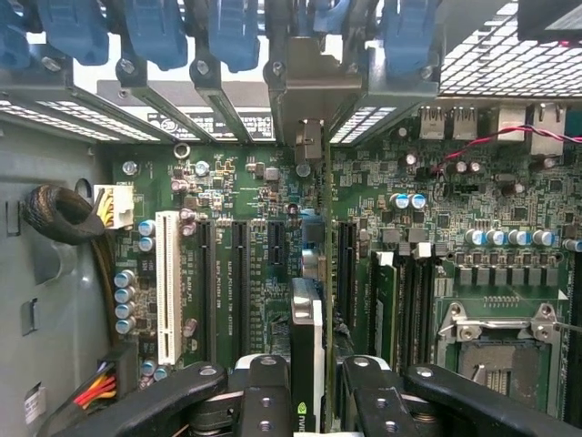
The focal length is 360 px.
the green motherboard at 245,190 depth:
20.9 cm
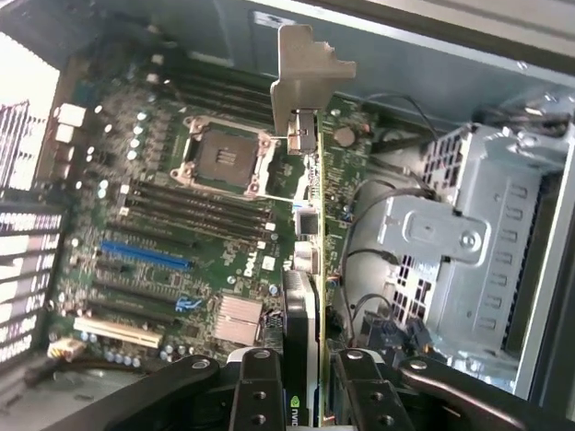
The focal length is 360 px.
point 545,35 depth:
24.0 cm
